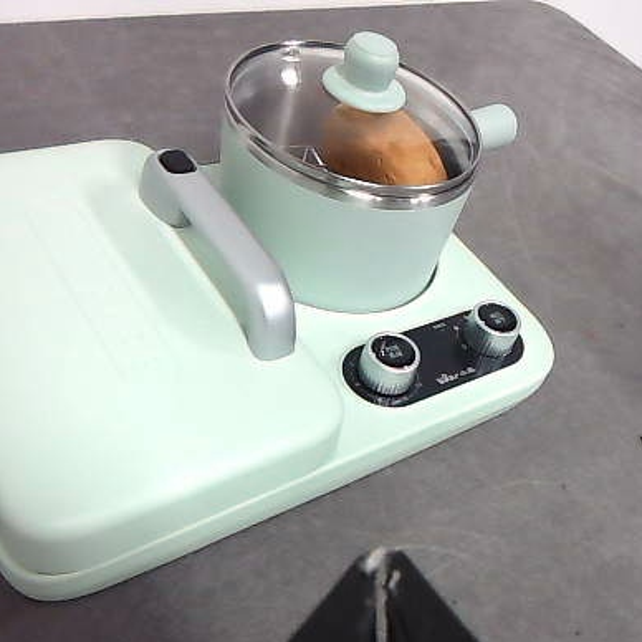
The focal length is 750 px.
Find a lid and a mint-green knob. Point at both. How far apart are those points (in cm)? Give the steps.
Lid: pixel (323, 111), depth ≈ 46.3 cm
Mint-green knob: pixel (363, 83), depth ≈ 42.1 cm
Gap in the image plane ≈ 2.5 cm
Depth gap = 46.3 - 42.1 = 4.2 cm
Straight-line distance = sqrt(gap in the image plane^2 + depth gap^2) = sqrt(2.5^2 + 4.2^2) = 4.9 cm
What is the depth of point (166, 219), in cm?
42.3
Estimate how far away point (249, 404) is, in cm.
36.0
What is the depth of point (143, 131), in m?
0.628
